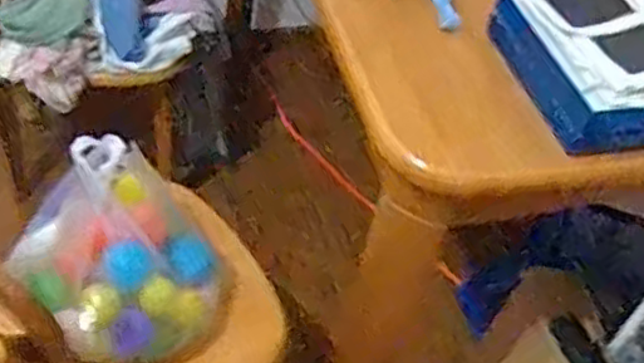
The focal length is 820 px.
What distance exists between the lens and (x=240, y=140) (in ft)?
6.59

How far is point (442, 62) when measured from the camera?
1.21 m

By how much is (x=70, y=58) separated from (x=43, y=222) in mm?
478

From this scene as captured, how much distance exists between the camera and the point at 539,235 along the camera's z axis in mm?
1544

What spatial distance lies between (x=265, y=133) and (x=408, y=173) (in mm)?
908

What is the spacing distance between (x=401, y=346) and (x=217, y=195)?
0.52 meters

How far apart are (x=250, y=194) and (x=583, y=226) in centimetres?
68.4

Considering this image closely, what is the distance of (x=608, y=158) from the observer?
1078 mm

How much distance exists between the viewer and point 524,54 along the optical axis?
1061 millimetres

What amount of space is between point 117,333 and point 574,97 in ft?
2.13

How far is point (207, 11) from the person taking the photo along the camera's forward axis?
1.65m

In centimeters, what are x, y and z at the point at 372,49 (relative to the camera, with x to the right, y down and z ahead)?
(6.4, -18.2, 116.6)

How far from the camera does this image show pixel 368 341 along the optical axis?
163.5 cm

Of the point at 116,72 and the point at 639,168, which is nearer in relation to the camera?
the point at 639,168

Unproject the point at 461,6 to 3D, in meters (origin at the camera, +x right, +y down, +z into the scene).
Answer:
(0.199, -0.258, 1.271)

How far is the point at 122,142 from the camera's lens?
3.442 ft

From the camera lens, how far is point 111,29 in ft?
4.98

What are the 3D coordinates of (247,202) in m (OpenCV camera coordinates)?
(-0.168, 0.047, 1.815)

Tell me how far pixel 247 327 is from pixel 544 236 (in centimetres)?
62.3
